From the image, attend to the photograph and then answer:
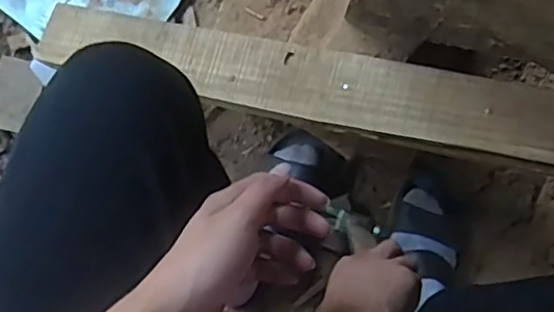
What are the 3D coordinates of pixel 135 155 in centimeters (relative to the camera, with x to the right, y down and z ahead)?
(-9.5, 0.0, 43.4)

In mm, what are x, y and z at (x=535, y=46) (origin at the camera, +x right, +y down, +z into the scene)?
(254, -108, 612)

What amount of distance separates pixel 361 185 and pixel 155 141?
0.559m

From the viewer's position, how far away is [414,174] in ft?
3.000

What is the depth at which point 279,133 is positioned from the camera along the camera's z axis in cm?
96.1

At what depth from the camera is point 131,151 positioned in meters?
0.435

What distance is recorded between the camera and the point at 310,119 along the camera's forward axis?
75.7cm

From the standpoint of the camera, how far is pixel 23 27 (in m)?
1.027

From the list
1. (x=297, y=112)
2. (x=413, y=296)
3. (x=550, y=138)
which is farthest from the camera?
(x=297, y=112)

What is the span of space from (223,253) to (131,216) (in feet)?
0.268

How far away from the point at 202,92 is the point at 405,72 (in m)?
0.253

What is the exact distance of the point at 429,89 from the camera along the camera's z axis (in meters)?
0.724

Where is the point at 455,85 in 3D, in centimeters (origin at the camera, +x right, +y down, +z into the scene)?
(20.4, -8.0, 71.4)

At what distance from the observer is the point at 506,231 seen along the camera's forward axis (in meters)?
0.926

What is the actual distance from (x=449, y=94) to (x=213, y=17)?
0.447 metres

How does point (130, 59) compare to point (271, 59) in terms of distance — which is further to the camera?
point (271, 59)

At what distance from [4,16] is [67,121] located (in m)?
0.689

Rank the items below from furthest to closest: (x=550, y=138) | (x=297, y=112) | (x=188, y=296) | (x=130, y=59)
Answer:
(x=297, y=112), (x=550, y=138), (x=130, y=59), (x=188, y=296)

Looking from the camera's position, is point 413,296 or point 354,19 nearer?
point 413,296

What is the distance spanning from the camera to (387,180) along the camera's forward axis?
37.07 inches

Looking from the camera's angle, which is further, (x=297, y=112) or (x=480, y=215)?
(x=480, y=215)

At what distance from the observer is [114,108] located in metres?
0.441

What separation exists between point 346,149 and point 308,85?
0.097 metres
